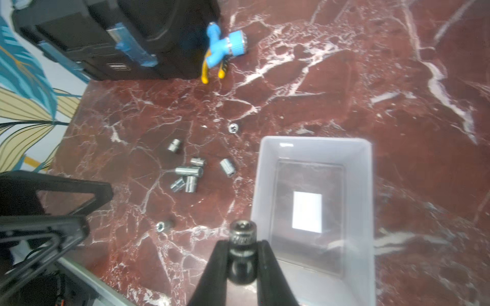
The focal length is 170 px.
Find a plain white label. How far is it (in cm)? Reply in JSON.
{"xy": [307, 210], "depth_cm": 23.2}
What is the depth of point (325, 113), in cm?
26.2
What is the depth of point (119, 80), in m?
0.483
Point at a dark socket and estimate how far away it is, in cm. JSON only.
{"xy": [239, 230], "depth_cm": 8.5}
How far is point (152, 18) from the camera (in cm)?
25.8
